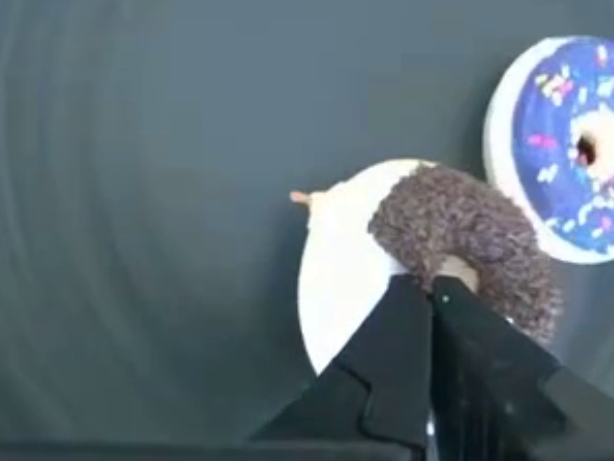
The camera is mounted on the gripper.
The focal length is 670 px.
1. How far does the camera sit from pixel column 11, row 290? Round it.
0.11 meters
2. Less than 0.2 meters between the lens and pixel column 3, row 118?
yes
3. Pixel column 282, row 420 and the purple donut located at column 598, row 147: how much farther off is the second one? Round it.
0.07 meters
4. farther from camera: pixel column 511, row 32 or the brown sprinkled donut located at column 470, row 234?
pixel column 511, row 32
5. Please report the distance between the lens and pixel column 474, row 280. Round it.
0.12 meters
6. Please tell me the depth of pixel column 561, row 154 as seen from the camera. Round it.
0.13 meters
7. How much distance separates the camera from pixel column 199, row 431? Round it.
0.12 meters
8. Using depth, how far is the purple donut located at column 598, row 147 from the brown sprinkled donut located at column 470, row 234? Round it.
0.04 meters
